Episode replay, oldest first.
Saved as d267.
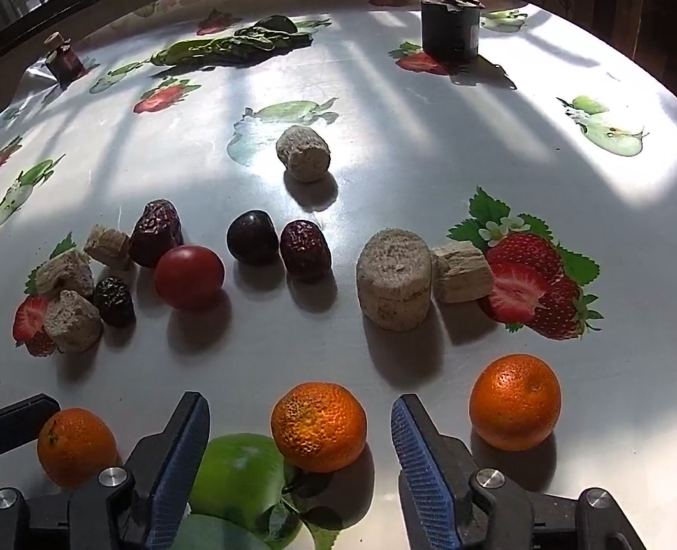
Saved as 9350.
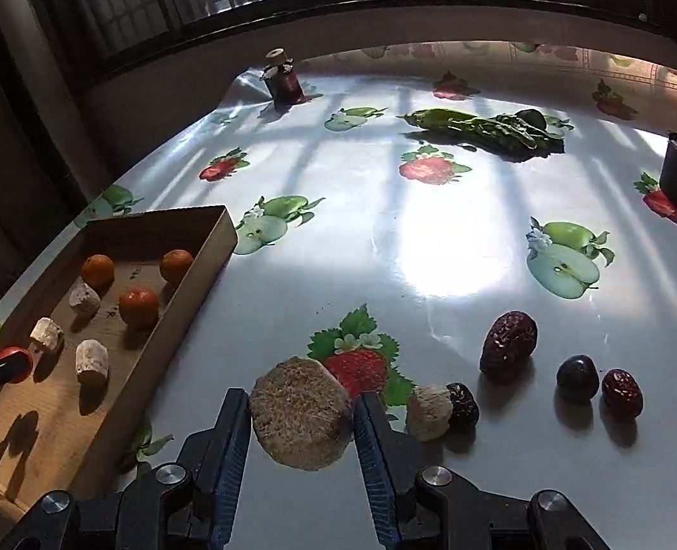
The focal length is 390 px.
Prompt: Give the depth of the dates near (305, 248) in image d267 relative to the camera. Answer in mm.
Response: ~170 mm.

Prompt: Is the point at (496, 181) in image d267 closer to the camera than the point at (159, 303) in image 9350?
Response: Yes.

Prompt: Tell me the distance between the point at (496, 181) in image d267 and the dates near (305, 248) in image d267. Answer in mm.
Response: ~121 mm.

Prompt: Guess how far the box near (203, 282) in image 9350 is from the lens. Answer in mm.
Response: ~293 mm.

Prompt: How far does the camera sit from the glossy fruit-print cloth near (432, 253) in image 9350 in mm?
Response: ~290 mm.

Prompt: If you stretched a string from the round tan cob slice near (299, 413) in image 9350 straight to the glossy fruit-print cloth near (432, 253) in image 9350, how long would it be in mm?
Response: ~212 mm.

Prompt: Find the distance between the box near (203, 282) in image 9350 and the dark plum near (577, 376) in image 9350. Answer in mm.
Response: ~266 mm.

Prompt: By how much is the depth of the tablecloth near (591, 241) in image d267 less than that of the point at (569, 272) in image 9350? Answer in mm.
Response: 76 mm.

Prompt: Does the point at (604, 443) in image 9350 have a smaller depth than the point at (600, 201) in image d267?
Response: Yes.

